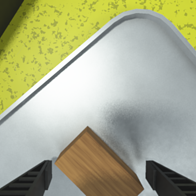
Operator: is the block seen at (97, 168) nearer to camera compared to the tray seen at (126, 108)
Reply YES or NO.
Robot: YES
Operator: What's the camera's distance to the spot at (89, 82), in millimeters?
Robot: Estimated at 146mm.
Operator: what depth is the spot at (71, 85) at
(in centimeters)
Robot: Somewhere near 14.5cm.
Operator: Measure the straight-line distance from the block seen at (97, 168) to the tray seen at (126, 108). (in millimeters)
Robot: Approximately 52mm.
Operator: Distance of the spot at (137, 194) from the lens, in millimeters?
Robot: Somewhere near 125mm.
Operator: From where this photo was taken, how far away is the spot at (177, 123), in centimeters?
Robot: Around 14.8cm.
